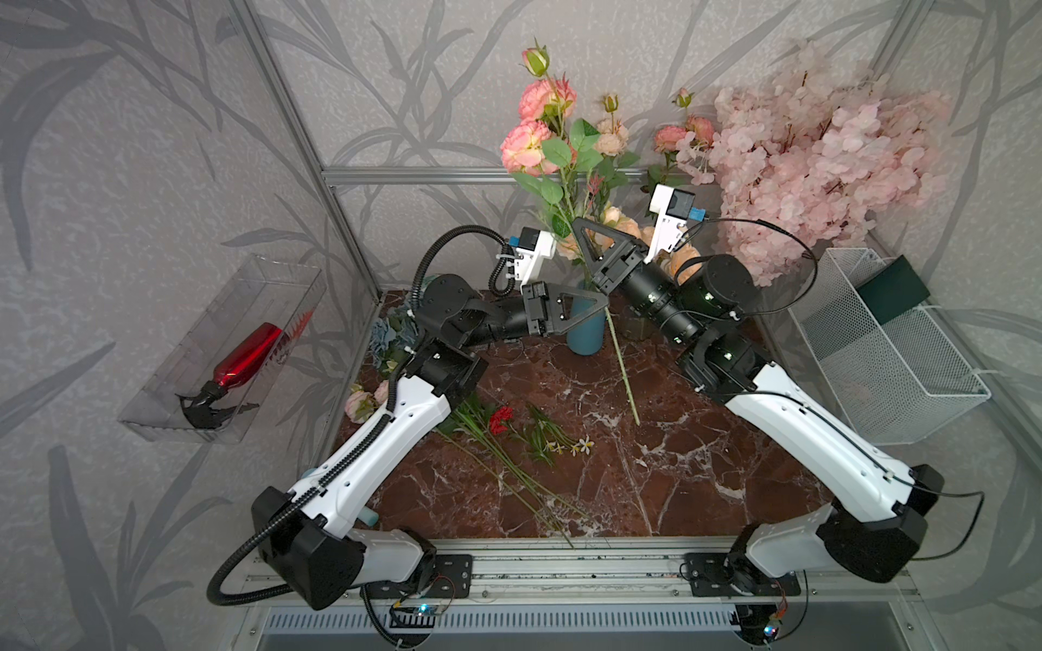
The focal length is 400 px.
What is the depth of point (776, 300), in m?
1.184
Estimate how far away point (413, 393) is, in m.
0.482
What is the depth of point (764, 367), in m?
0.461
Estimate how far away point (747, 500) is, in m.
0.846
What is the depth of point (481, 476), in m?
0.880
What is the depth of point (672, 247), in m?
0.485
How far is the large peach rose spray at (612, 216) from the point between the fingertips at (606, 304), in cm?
13.3
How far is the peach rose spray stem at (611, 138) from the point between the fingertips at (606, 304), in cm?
45.6
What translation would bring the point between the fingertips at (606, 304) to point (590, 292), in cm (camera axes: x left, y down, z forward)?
2.2, -1.5, -1.0
